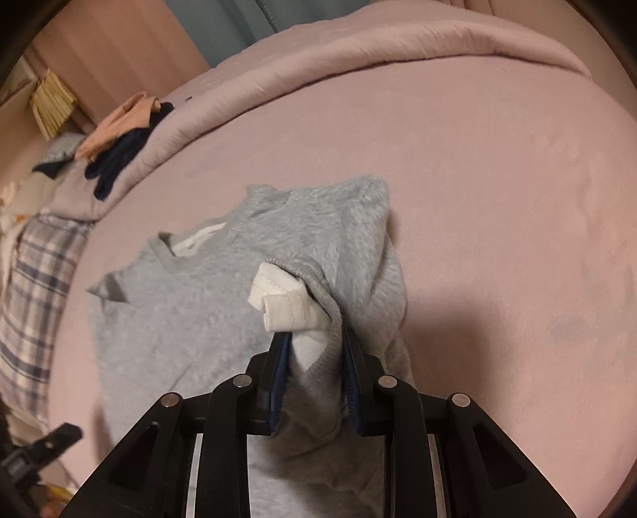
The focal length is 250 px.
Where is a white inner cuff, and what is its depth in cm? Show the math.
Position in the image: (283, 305)
Opposite edges: (267, 331), (309, 294)
Size in pixels = sqrt((309 - 267)**2 + (331 - 294)**2) = 56 px
Actual size ~ 2.7 cm
Depth = focal length * actual size / size in pixels = 250 * 2.7 / 56 = 12.1 cm
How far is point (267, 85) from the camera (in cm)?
34.8
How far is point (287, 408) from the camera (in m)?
0.102
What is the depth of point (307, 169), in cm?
22.8
